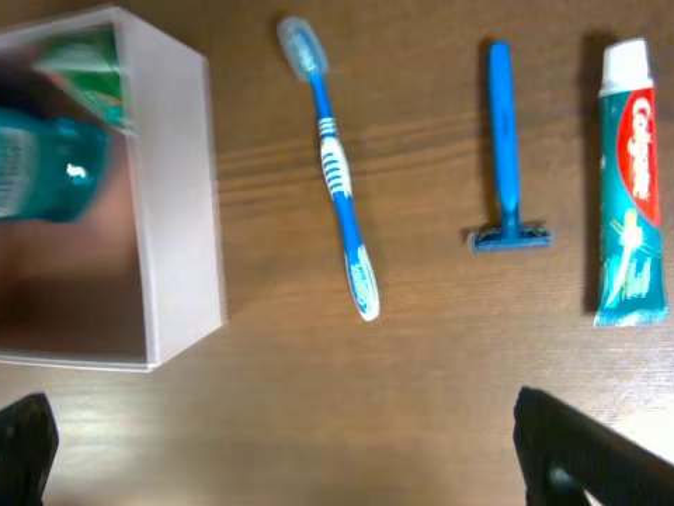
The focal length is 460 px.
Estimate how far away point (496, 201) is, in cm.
26.8
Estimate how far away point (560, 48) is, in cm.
24.7
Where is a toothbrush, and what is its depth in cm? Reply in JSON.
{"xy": [302, 49], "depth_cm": 27.0}
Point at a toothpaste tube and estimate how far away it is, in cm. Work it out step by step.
Location: (633, 297)
Endpoints: (631, 41), (631, 325)
Apparent size = 325 - 41 = 284 px
Physical size ≈ 14.8 cm
Distance from the camera = focal length · physical size / apparent size = 460 · 14.8 / 284 = 24.0 cm
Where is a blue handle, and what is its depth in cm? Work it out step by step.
Location: (499, 51)
Endpoints: (498, 42), (509, 232)
Apparent size = √((509 - 498)² + (232 - 42)²) = 190 px
Physical size ≈ 10.4 cm
Distance from the camera = focal length · physical size / apparent size = 460 · 10.4 / 190 = 25.2 cm
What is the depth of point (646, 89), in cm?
22.0
